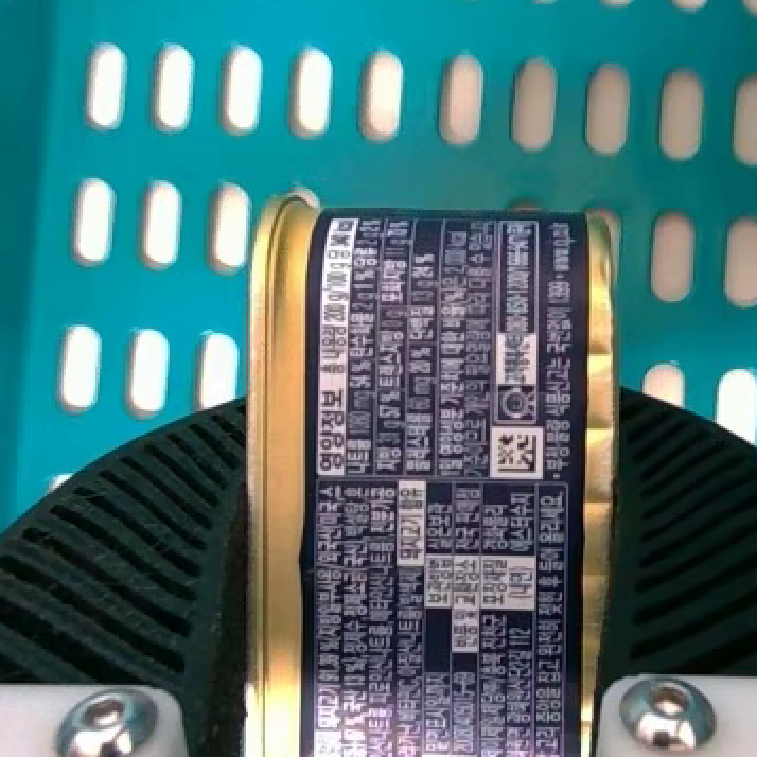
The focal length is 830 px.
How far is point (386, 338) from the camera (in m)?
0.11
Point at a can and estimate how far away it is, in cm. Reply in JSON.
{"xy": [433, 391], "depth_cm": 10.5}
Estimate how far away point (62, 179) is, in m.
0.21
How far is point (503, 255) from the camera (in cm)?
10.8
